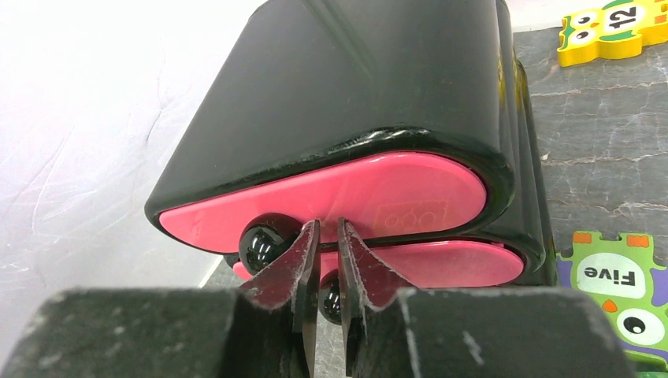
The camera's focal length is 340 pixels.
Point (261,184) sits 13.7 centimeters from the camera.
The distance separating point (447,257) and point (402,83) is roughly 7.8 centimeters.
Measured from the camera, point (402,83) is 11.8 centimeters away.
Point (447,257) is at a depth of 14.9 centimeters.
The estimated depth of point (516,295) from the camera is 3.4 centimeters.
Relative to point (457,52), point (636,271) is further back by 5.4 centimeters.
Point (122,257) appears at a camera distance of 44.2 centimeters.
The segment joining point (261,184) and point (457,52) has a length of 9.1 centimeters.
